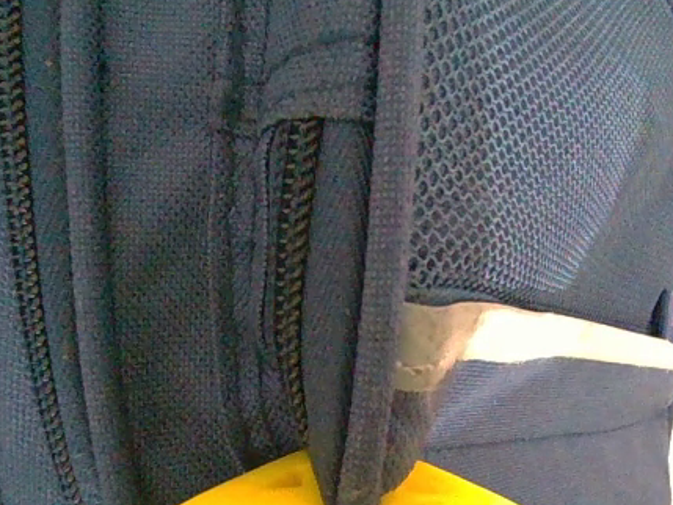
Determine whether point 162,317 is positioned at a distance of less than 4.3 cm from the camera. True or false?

False

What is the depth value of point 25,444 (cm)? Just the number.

8.5

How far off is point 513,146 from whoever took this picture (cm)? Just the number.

8.4

